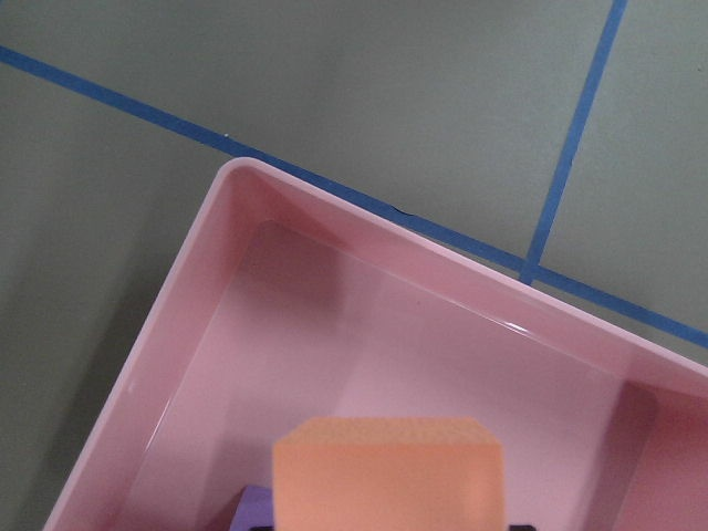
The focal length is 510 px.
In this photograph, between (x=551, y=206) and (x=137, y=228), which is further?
(x=551, y=206)

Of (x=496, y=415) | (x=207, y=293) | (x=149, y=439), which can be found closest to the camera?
(x=207, y=293)

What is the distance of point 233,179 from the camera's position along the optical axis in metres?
0.249

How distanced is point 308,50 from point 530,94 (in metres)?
0.160

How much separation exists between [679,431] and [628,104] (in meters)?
0.229

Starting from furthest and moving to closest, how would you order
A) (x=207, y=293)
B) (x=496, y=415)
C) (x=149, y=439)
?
(x=496, y=415), (x=149, y=439), (x=207, y=293)

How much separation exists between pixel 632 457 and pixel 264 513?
249 mm

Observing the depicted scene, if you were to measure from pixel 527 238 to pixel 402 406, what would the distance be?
0.144 m

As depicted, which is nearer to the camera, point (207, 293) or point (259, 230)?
point (207, 293)

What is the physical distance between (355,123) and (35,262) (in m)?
0.229

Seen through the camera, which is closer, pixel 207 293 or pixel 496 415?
pixel 207 293

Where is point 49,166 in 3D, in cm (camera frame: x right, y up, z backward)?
(-20.0, 6.6, -33.6)

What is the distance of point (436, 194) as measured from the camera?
13.99 inches

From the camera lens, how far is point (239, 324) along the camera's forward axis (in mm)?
335

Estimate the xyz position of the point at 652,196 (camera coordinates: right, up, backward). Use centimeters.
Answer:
(21.4, 5.1, -36.7)

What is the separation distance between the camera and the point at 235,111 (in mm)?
348

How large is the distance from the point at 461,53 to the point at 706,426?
29.1cm

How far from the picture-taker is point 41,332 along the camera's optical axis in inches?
12.95

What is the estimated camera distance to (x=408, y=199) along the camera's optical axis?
354 millimetres

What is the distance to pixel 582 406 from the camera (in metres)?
0.350

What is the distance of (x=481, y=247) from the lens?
1.168 feet

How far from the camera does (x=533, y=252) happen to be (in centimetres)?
35.8

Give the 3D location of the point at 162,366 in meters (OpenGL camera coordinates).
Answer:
(-0.103, -0.053, -0.276)
